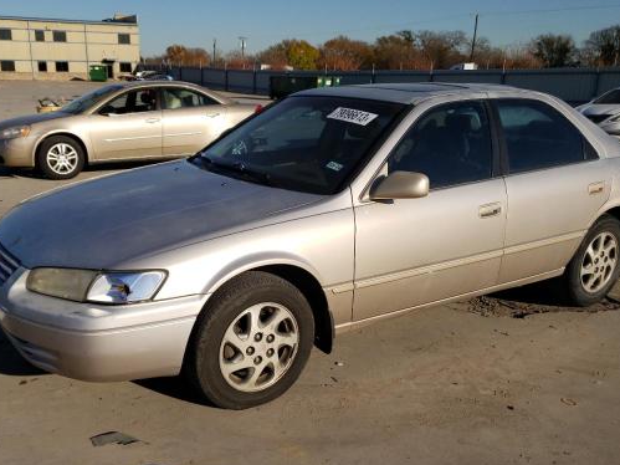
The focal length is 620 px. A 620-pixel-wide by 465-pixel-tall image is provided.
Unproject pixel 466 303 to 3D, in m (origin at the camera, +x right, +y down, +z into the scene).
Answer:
(1.20, 0.55, 4.81)

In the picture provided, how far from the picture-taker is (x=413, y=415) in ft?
10.5

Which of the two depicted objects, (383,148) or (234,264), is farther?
(383,148)

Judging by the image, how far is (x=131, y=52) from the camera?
7417 cm

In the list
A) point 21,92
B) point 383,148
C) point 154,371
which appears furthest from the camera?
point 21,92

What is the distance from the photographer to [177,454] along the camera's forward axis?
2.78 m

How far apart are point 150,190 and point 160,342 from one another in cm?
114

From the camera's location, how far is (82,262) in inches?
111

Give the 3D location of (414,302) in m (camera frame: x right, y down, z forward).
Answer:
(0.62, 0.42, 3.75)

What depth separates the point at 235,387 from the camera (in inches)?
122

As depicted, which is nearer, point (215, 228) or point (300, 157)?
point (215, 228)

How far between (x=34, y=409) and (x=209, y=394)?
0.90 metres

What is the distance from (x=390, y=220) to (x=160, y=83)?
7.14m

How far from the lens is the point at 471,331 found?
4.30m

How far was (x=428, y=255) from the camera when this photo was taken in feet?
12.0

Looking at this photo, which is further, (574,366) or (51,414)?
(574,366)

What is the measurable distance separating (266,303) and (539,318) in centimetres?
241

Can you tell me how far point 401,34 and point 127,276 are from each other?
263ft

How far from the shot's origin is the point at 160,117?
955cm

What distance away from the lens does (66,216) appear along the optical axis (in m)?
3.32

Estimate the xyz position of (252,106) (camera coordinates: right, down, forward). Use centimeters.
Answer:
(-99, -218, 1082)

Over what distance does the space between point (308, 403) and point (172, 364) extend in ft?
2.62

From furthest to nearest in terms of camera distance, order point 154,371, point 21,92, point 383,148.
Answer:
point 21,92, point 383,148, point 154,371
